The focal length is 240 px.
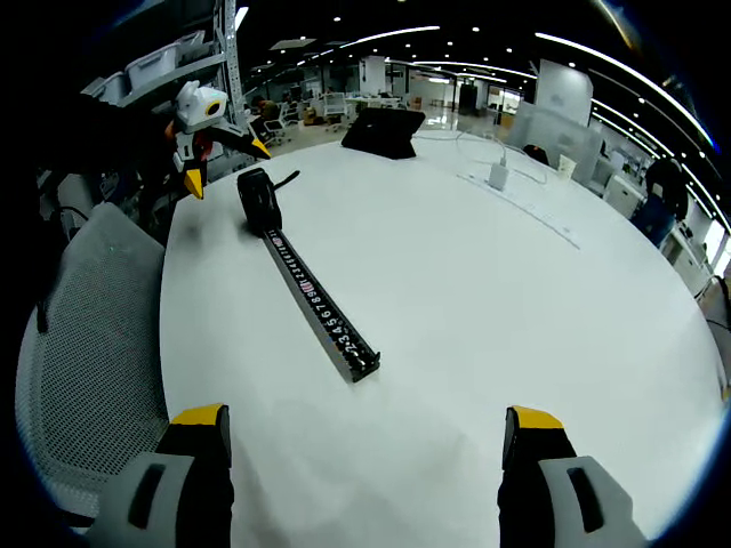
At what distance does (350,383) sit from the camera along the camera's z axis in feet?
0.573

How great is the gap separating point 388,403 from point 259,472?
0.111 m

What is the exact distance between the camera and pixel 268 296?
0.780ft

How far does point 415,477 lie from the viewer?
124mm

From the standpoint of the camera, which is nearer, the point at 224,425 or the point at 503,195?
the point at 224,425

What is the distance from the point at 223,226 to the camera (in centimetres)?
34.8

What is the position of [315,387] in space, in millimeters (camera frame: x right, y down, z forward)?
(-40, 75, 172)

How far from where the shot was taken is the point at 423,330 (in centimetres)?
20.4

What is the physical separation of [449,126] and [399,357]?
464.6cm

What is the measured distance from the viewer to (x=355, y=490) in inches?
4.71

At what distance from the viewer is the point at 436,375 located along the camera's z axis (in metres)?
0.176

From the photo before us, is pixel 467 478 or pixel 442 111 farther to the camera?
pixel 442 111

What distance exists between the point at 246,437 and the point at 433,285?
219 mm

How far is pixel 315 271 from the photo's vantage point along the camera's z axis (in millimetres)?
259

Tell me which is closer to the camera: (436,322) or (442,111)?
(436,322)

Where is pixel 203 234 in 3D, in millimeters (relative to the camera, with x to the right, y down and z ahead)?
(-283, -95, 339)

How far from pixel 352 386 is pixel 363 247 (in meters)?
0.166
